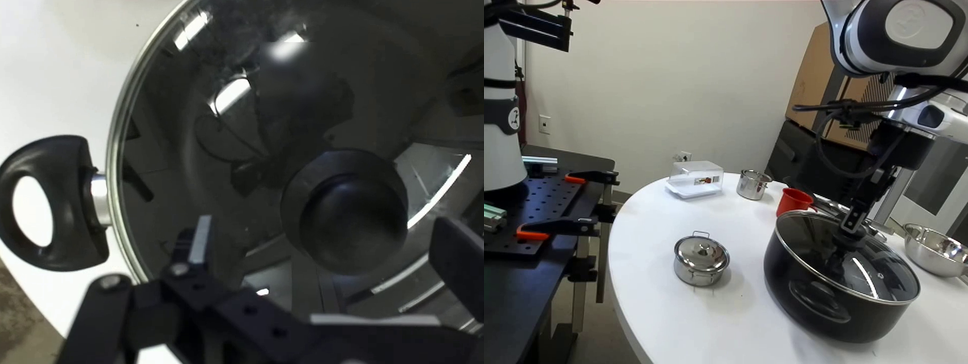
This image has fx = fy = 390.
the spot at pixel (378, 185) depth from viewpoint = 0.172 m
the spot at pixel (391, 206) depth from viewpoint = 0.171 m
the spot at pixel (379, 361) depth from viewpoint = 0.083 m
